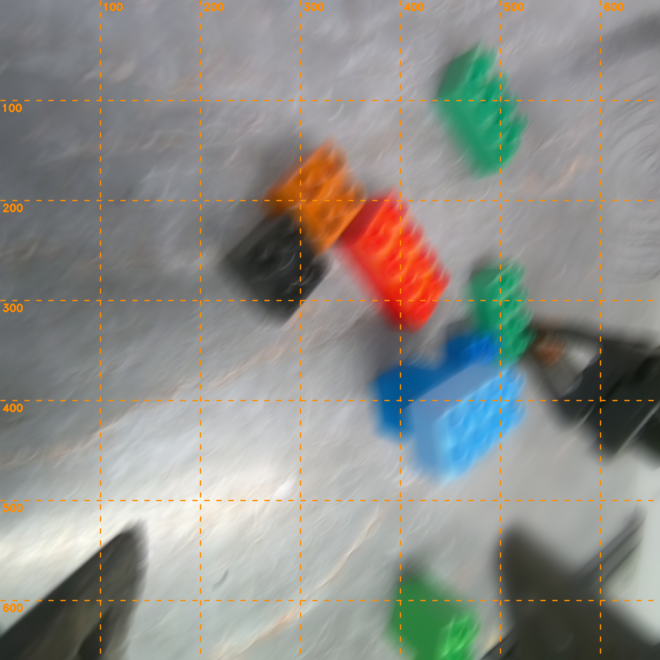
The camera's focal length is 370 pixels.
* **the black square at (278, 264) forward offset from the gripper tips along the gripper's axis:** 7.8 cm
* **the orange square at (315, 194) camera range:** 15.4 cm
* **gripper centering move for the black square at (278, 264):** left: 1.5 cm; up: 4.6 cm
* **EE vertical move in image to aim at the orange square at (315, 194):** up
